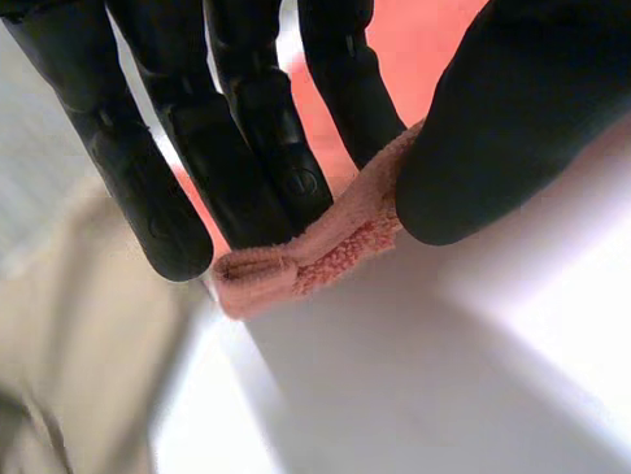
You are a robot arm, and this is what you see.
| distance from camera to the point at <9, 177> | 59.6 cm |
| estimated 3D distance, the point at <27, 121> to the point at <52, 174> | 6.4 cm |
| camera-to-point at <0, 208> distance | 60.1 cm |
